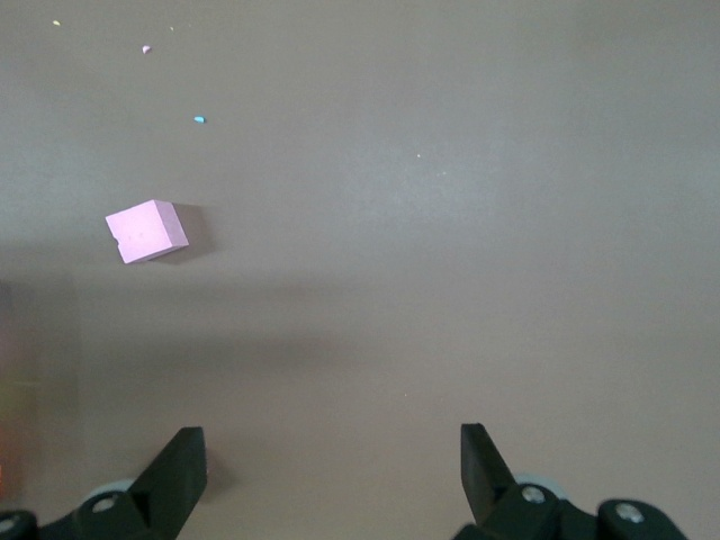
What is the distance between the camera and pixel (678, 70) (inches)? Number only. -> 22.6
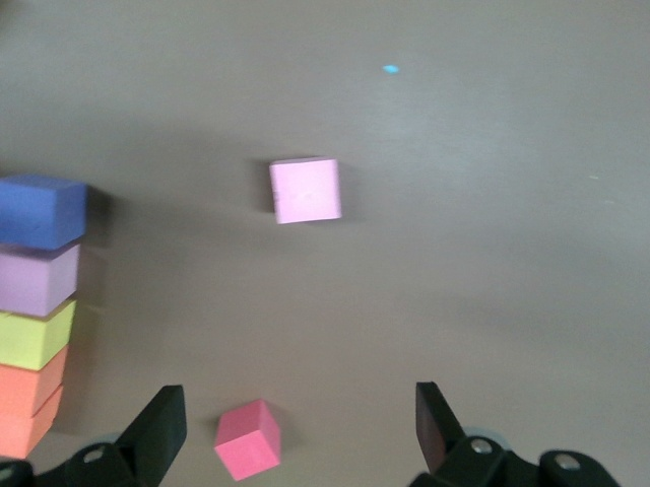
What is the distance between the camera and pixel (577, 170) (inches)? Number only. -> 18.7
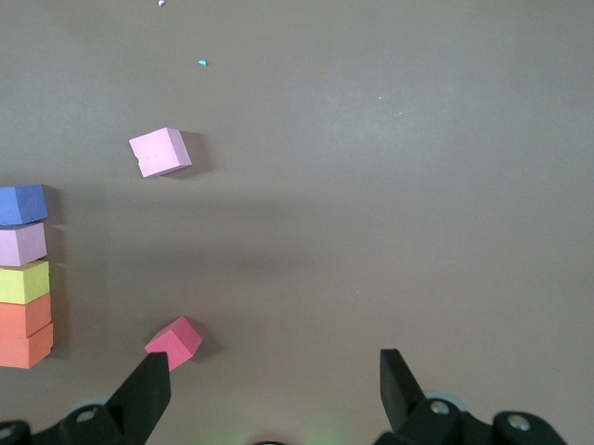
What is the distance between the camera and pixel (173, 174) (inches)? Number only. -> 23.9
